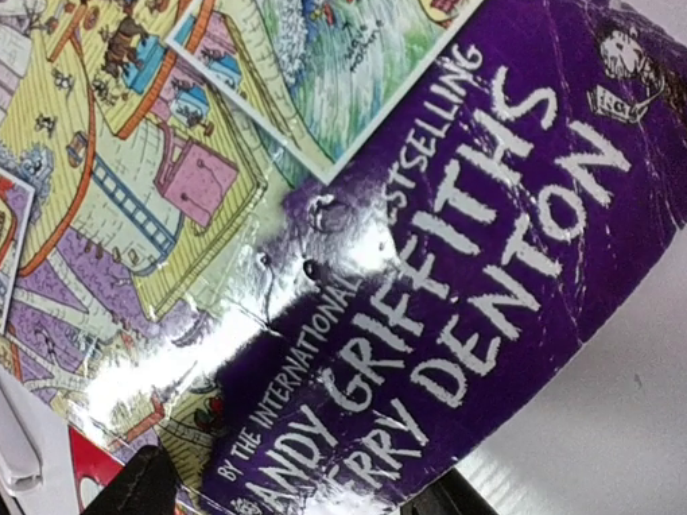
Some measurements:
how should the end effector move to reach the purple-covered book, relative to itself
left: 0.003 metres / up: 0.063 metres / forward: 0.002 metres

